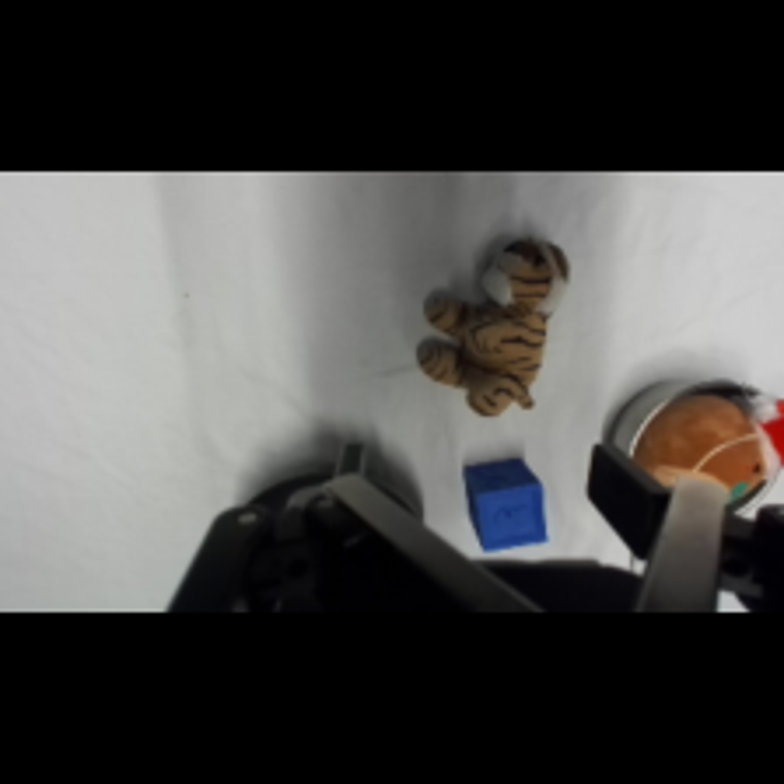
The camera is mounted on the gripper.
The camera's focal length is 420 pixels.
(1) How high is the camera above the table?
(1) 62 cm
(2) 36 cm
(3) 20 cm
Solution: 2
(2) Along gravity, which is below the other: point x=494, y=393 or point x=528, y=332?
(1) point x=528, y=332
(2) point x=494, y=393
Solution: 1
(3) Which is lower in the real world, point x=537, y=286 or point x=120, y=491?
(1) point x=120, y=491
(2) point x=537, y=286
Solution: 1
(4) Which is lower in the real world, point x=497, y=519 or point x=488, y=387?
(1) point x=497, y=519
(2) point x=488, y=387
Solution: 1
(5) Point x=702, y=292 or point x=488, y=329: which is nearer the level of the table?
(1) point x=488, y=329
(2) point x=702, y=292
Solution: 2
